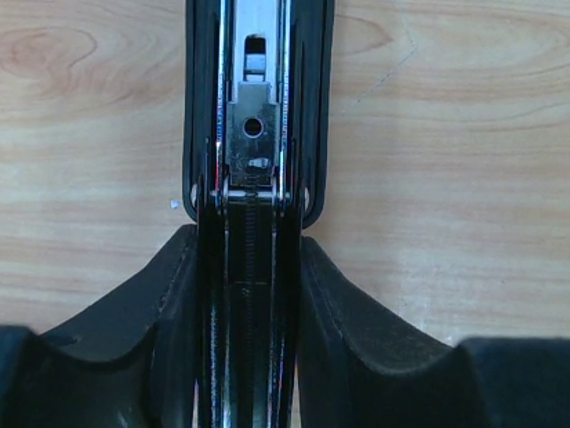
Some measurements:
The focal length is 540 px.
the spot at (x=64, y=216) depth from viewpoint: 166 mm
the spot at (x=15, y=308) depth from viewpoint: 169 mm
the spot at (x=355, y=55) depth from viewpoint: 157 mm
the spot at (x=389, y=217) depth from viewpoint: 163 mm
the spot at (x=46, y=323) depth from viewpoint: 170 mm
the spot at (x=76, y=268) depth from viewpoint: 167 mm
camera-to-spot at (x=384, y=316) distance: 94 mm
estimated 3D distance, the spot at (x=389, y=217) to the spot at (x=15, y=308): 121 mm
